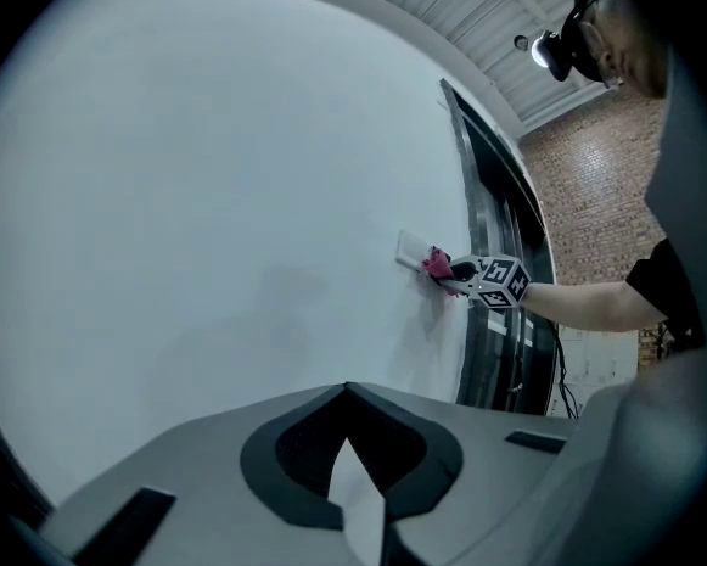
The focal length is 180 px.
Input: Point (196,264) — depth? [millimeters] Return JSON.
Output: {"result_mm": 232}
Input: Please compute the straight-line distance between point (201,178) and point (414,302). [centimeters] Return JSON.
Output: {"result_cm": 50.5}
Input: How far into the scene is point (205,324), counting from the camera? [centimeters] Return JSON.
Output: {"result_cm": 22.7}
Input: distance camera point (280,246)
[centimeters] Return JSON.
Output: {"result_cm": 29.9}
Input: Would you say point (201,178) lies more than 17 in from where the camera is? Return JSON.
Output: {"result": false}
